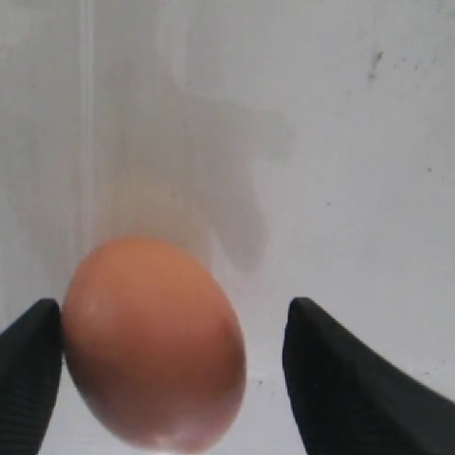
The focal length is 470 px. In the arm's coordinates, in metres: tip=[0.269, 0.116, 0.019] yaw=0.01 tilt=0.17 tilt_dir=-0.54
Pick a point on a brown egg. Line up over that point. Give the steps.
Brown egg: at (154, 338)
Going straight down, the gripper lands at: (176, 331)
Error right in the image ≈ -0.007 m
Error up in the image ≈ 0.010 m
Image right, in the arm's axes = (cos(yaw), sin(yaw)) = (cos(0.01), sin(0.01)) = (1.000, 0.010)
Image up, in the arm's axes = (-sin(yaw), cos(yaw)) = (-0.010, 1.000)
Move = error right × image right + error up × image up = -0.007 × (1.000, 0.010) + 0.010 × (-0.010, 1.000) = (-0.007, 0.010) m
Goal = tip + move = (0.269, 0.116) + (-0.007, 0.010) = (0.262, 0.126) m
Distance to move = √((-0.007)² + 0.010²) = 0.012 m
Already lined up (within 0.02 m)? 0.012 < 0.02, so yes
